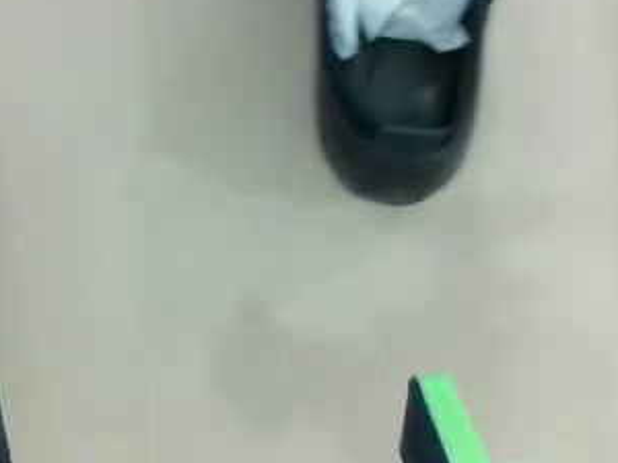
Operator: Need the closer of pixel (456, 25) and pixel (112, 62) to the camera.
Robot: pixel (456, 25)
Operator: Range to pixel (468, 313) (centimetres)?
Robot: 37.8
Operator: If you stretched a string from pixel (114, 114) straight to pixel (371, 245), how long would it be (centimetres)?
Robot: 14.9
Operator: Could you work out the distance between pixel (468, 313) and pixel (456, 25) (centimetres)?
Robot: 14.6
